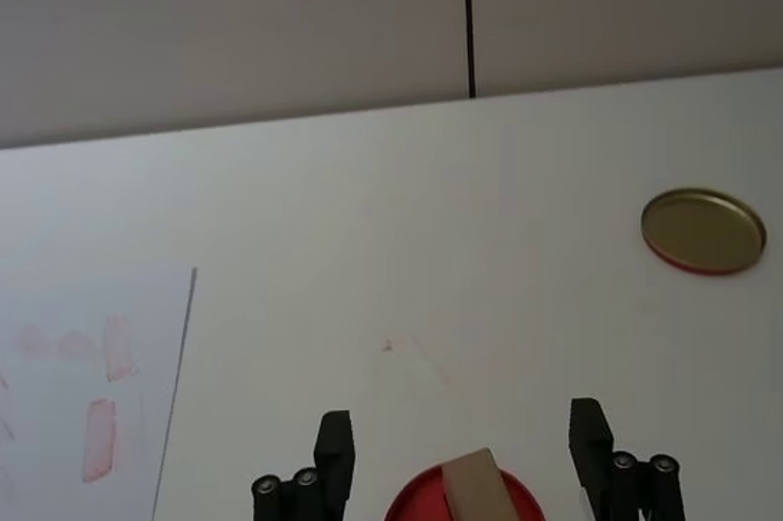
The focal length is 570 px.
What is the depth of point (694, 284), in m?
0.291
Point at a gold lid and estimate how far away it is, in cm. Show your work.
Position in the image: (703, 230)
Edge pixels: (641, 231), (766, 231)
Apparent size = 766 - 641 = 125 px
Real size ≈ 6.7 cm
Distance = focal length * real size / apparent size = 570 * 6.7 / 125 = 30.6 cm
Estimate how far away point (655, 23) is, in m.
0.376
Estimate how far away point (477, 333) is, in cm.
28.3
